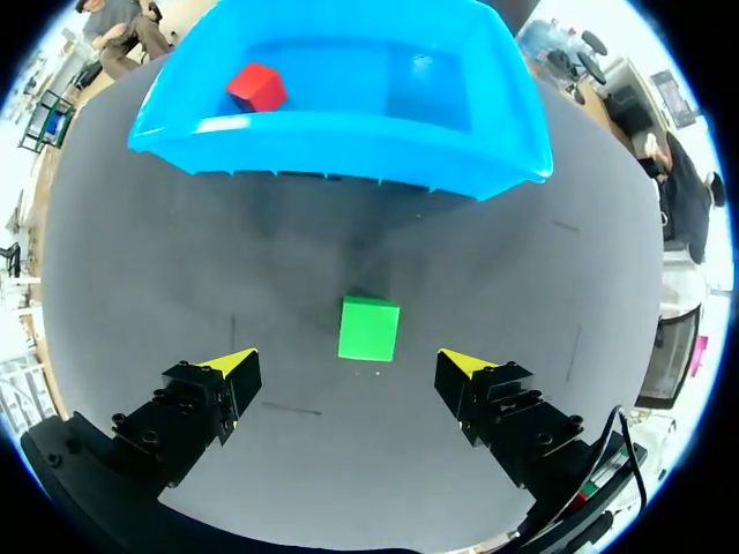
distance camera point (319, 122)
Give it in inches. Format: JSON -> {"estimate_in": 3.1}
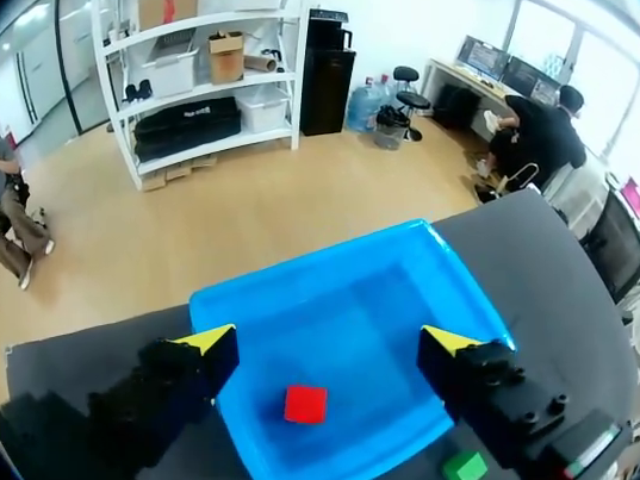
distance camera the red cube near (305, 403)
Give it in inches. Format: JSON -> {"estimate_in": 6.2}
